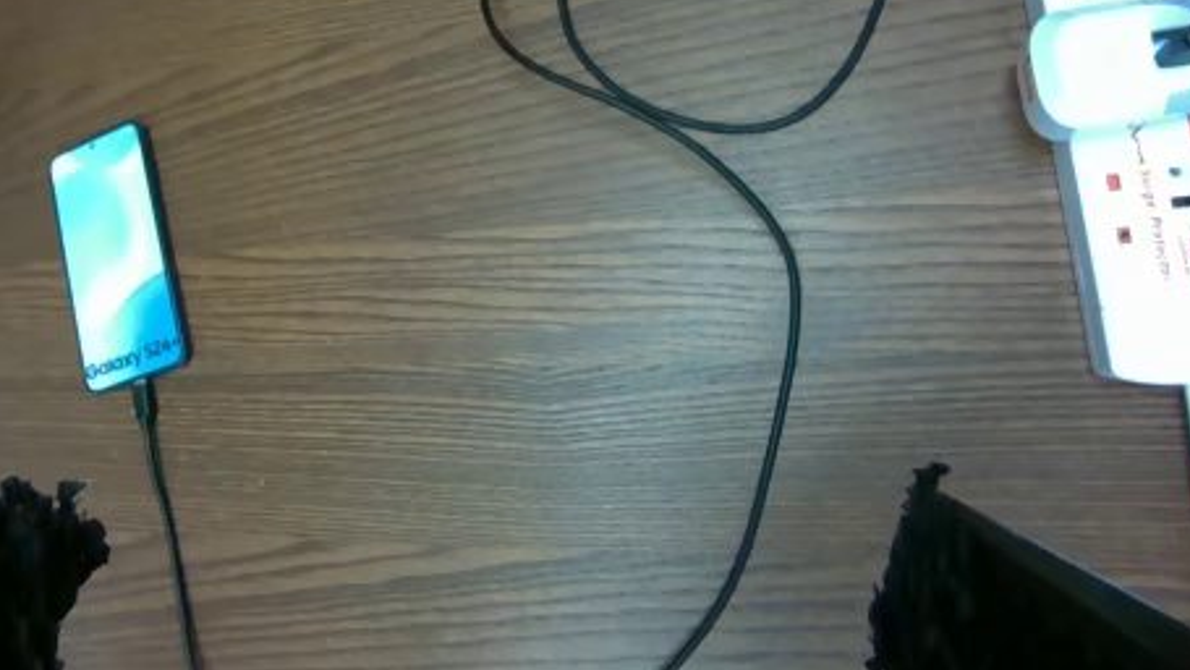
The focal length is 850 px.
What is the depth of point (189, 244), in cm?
51.6
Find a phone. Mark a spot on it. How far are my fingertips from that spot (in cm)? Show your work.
Where the fingertips would meet: at (485, 533), depth ≈ 9.5 cm
Phone: at (124, 294), depth ≈ 51.5 cm
Ahead = object depth − fingertip depth = 51.5 − 9.5 = 42.0 cm
Right of the fingertips ≈ -22.0 cm
Down from the fingertips ≈ 1.0 cm
Straight-line distance = √(ahead² + right² + down²) = √(42.0² + (-22.0)² + 1.0²) = 47.4 cm
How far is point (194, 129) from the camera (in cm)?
52.8
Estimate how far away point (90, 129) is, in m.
0.555
